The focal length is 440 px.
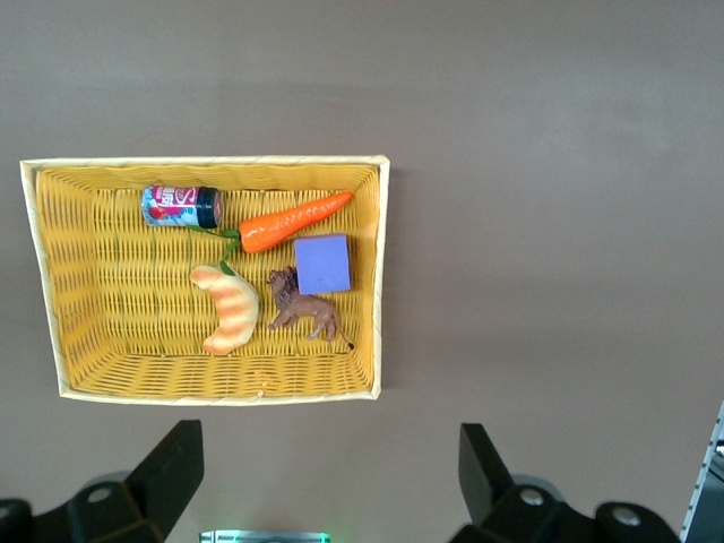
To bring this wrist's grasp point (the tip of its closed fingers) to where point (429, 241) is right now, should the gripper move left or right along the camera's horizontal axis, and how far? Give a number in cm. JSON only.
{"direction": "right", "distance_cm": 9.4}

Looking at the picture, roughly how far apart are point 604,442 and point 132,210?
73.1 cm

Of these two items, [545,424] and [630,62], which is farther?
[545,424]

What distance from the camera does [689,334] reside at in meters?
0.616

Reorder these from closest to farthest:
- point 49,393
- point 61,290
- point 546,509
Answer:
point 546,509, point 61,290, point 49,393

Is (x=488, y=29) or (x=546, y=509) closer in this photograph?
(x=546, y=509)

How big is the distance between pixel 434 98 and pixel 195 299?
1.284 feet

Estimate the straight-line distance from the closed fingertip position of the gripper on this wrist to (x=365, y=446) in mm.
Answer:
501

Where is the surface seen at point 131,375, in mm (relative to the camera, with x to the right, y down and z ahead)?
(-298, 130, 557)

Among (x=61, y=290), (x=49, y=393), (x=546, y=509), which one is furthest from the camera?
(x=49, y=393)

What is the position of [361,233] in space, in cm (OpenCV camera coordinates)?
(-0.4, -4.8, 53.5)

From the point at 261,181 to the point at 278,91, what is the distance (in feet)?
0.362

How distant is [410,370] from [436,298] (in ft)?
0.355

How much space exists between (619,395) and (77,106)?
80.9cm

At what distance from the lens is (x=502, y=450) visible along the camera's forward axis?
64.1cm

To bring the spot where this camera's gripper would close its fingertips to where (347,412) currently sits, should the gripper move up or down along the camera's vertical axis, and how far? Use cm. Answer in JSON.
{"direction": "down", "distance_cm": 13.5}

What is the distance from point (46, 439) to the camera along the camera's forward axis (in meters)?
0.598

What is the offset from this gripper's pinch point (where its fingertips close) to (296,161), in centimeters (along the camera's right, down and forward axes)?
(-6.2, -18.0, 30.7)

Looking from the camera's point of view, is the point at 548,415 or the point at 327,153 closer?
the point at 327,153

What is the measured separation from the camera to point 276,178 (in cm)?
50.4

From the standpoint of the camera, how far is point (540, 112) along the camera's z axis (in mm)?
539

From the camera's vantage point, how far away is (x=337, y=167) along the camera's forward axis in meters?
0.483

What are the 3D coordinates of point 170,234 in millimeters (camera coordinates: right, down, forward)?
(-242, -48, 542)

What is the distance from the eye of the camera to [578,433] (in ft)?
2.108

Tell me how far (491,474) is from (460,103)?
0.499 m

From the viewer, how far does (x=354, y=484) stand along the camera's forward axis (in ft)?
2.102

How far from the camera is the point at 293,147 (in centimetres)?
53.3
